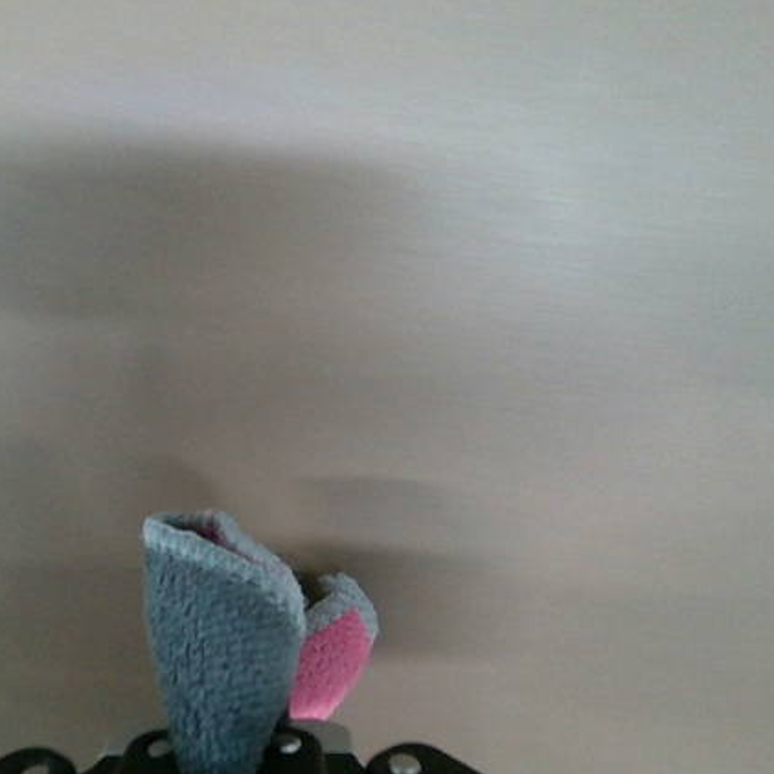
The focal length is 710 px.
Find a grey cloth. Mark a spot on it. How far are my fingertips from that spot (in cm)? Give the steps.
Where the fingertips would meet: at (242, 684), depth ≈ 16.4 cm
Grey cloth: at (225, 605), depth ≈ 10.9 cm
Forward = object depth - fingertip depth = 10.9 - 16.4 = -5.5 cm
Right of the fingertips ≈ 0.1 cm
Down from the fingertips ≈ -3.2 cm
Distance = √(forward² + right² + down²) = √((-5.5)² + 0.1² + (-3.2)²) = 6.4 cm
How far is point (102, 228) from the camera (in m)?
0.16
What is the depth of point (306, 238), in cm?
15.5
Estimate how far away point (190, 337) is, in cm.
16.2
